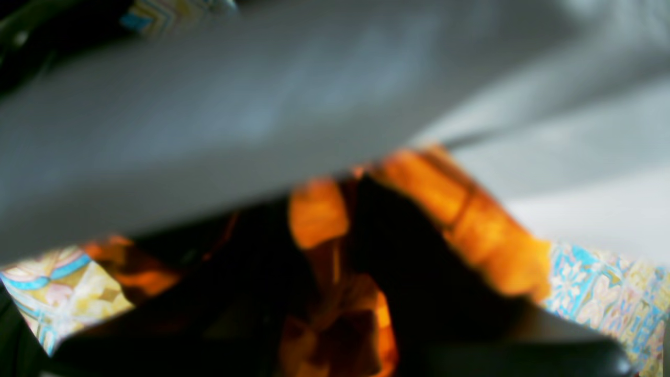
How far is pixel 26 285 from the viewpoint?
0.116 meters

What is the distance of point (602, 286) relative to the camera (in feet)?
1.056

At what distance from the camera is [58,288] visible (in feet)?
0.388

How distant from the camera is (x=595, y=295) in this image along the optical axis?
32.3 cm

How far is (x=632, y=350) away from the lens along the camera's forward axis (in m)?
0.399

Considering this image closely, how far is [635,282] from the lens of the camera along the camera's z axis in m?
0.350

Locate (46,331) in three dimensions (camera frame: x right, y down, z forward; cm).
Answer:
(-12.5, 6.2, 12.3)

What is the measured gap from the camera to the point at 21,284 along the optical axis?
0.115 metres

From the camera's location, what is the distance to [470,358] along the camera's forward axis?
1.46 inches

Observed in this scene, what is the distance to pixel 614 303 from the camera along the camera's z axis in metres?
0.345
